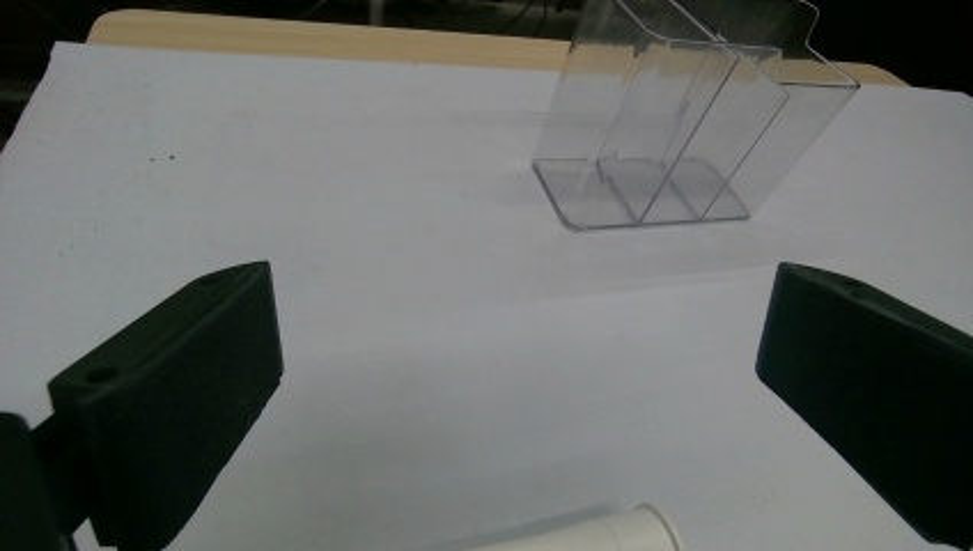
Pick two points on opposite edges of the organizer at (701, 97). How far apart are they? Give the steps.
Real span ~ 13.9 cm
Edges: (549, 114), (834, 114)
Apparent span = 834 - 549 = 285 px
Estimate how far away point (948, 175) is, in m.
0.388
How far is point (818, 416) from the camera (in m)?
0.083
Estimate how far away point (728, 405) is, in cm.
20.9
